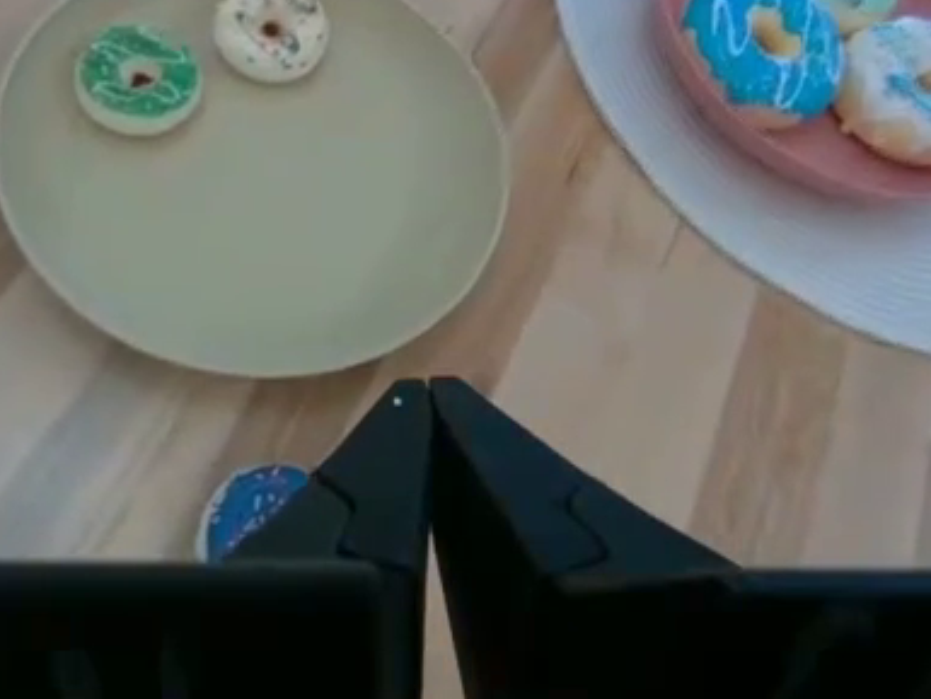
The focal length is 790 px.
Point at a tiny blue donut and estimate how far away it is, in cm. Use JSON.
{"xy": [760, 30], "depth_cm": 37.3}
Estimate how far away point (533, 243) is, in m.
0.336
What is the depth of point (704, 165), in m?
0.371
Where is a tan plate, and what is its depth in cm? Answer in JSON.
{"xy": [267, 238], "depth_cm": 30.5}
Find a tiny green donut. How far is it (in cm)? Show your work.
Pixel: (139, 68)
Edges: (76, 79), (201, 79)
Size in pixels = 201 - 76 = 125 px
Physical size ≈ 4.8 cm
Depth = focal length × physical size / size in pixels = 790 × 4.8 / 125 = 30.3 cm
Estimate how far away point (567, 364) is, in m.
0.314
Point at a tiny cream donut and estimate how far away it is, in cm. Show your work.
Pixel: (272, 20)
Edges: (214, 30), (327, 30)
Size in pixels = 327 - 214 = 113 px
Physical size ≈ 4.8 cm
Depth = focal length × physical size / size in pixels = 790 × 4.8 / 113 = 33.6 cm
